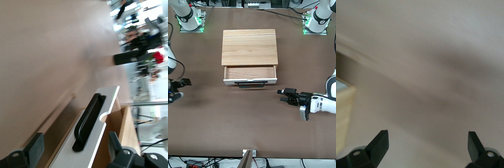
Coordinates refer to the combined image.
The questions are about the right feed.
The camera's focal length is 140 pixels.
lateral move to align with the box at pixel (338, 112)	25.3 centimeters left.
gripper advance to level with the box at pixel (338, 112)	19.0 centimeters.
